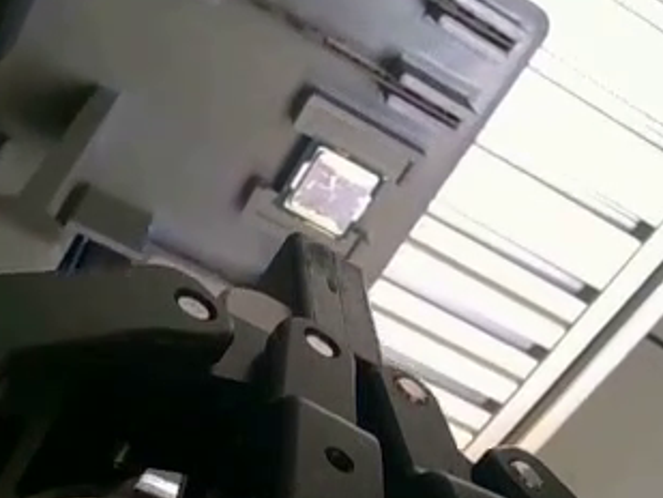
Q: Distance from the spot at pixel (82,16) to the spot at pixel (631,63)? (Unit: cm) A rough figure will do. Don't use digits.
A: Twenty-three centimetres
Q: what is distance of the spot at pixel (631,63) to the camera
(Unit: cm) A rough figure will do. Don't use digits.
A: Thirty-seven centimetres
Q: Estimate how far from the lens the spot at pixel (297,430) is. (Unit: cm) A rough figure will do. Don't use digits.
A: Nine centimetres
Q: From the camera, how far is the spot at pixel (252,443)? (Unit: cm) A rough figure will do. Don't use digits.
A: Ten centimetres
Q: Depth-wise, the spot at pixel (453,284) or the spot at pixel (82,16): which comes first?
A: The spot at pixel (82,16)
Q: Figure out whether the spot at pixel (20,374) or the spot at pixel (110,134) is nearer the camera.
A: The spot at pixel (20,374)
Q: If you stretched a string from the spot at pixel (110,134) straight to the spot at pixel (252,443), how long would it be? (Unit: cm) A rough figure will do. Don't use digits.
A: Twenty-nine centimetres
